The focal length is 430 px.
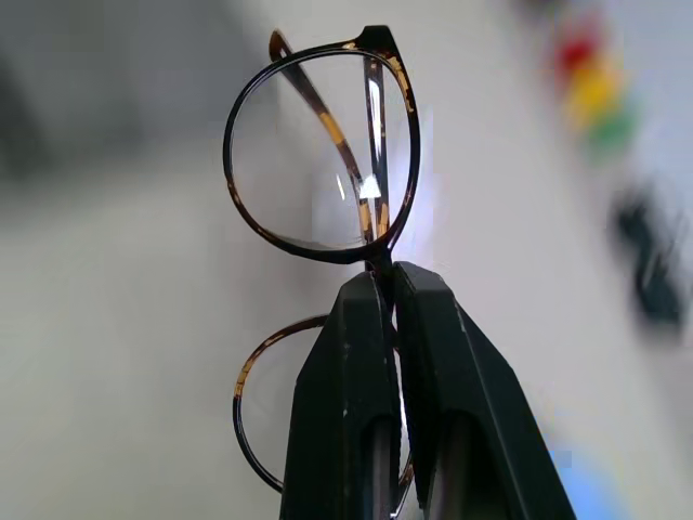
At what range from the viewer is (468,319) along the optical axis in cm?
7.5

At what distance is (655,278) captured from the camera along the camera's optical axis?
1.441 feet

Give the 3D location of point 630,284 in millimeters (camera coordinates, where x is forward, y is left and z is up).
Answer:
(421, -287, -25)

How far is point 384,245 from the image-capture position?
0.364ft

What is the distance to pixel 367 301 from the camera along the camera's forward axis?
77mm

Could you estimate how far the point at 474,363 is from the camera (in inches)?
2.57

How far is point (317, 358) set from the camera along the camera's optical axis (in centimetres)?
6.9

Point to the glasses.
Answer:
(323, 151)

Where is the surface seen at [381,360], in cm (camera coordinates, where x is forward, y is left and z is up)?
(6.5, -0.6, -1.5)

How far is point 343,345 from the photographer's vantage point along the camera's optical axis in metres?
0.068

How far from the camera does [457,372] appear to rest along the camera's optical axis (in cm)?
6.4
